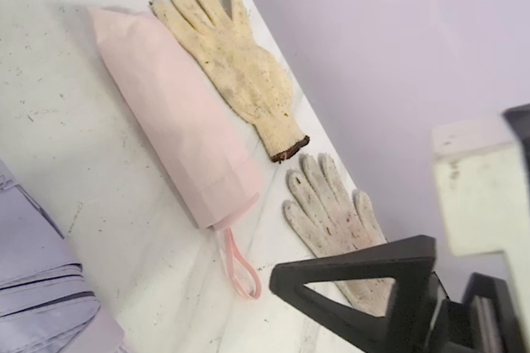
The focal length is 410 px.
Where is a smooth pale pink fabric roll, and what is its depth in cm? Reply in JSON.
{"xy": [168, 92], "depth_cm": 31.5}
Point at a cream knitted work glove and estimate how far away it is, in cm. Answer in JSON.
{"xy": [248, 77], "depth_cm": 44.2}
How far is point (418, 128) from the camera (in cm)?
53.9
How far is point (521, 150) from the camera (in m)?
0.097
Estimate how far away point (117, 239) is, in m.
0.291
